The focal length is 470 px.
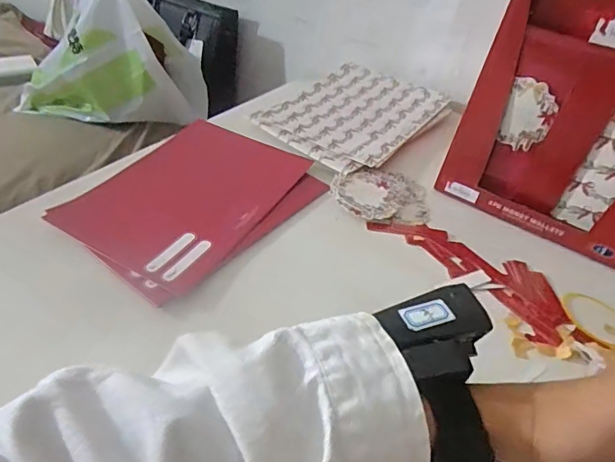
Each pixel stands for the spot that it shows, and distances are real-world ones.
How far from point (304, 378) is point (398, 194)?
378 millimetres

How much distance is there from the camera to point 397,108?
707 mm

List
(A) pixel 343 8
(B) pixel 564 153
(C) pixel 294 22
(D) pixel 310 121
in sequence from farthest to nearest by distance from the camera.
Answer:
(C) pixel 294 22 > (A) pixel 343 8 > (D) pixel 310 121 > (B) pixel 564 153

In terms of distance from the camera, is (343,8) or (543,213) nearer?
(543,213)

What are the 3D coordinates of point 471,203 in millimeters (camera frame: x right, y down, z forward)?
(187, -32, 571)

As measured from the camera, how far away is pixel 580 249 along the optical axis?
0.53 m

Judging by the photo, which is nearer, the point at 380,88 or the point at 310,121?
the point at 310,121

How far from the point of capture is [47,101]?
31.63 inches

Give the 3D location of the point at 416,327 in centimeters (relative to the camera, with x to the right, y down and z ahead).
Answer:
(5.3, 4.8, 23.9)

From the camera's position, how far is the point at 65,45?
728mm

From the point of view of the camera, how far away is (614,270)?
0.52 metres

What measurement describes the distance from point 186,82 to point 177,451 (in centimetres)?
79.6

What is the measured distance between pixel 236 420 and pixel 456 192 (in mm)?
451

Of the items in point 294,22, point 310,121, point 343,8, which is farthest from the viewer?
point 294,22

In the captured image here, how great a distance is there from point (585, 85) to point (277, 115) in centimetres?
34.4

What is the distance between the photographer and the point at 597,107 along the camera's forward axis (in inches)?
18.21

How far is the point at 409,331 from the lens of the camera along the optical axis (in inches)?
9.35

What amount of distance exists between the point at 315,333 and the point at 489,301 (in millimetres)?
282

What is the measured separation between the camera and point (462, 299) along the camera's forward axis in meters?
0.25

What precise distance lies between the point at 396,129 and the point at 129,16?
0.43 meters

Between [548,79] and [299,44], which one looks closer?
[548,79]

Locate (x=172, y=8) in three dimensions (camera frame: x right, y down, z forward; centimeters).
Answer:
(-27.0, -44.1, 91.5)

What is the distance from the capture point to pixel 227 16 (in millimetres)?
905
